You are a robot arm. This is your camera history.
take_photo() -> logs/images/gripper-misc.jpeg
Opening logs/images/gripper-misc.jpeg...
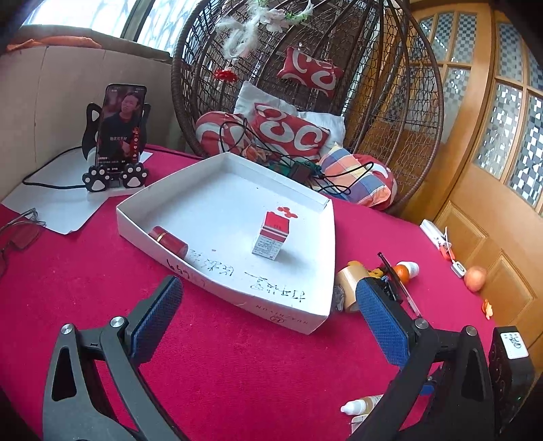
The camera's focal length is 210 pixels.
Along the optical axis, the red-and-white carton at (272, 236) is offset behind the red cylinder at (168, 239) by 6cm.
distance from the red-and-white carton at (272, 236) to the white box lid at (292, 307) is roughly 10cm
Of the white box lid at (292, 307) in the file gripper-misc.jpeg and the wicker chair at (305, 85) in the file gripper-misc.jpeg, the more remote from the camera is the wicker chair.
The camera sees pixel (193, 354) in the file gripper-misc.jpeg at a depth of 14cm.
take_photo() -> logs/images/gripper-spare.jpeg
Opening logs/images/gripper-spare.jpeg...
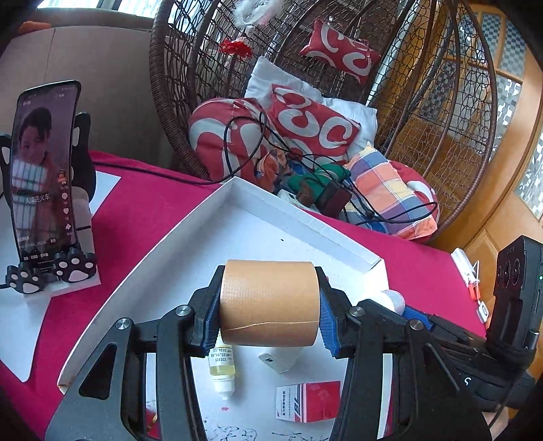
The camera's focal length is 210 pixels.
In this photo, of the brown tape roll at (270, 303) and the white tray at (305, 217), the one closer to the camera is the brown tape roll.
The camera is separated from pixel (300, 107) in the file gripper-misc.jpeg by 101cm.
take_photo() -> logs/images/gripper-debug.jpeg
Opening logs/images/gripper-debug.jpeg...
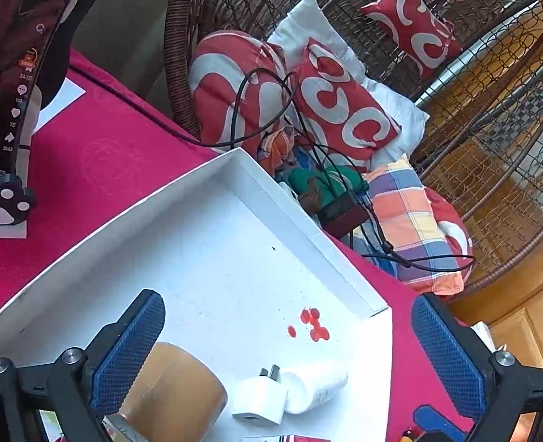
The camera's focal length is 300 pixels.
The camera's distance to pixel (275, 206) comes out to 30cm.
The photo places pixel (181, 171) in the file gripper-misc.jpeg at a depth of 30cm.
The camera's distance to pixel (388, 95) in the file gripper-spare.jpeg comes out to 72cm.
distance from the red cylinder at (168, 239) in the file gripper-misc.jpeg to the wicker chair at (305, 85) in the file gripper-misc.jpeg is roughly 102cm
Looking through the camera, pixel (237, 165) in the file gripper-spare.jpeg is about 32cm away.
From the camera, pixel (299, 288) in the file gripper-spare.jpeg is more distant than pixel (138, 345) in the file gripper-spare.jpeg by 3cm.
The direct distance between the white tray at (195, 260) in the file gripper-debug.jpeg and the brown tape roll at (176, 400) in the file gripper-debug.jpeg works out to 13cm.
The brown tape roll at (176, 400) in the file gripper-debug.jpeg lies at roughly 11cm from the camera.
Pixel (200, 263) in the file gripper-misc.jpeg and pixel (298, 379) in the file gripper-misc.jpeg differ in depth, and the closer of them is pixel (298, 379) in the file gripper-misc.jpeg.
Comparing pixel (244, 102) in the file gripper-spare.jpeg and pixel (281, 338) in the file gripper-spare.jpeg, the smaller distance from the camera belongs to pixel (281, 338) in the file gripper-spare.jpeg.
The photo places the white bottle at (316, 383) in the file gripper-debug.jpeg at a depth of 18cm.
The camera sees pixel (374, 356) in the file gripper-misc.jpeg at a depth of 19cm.
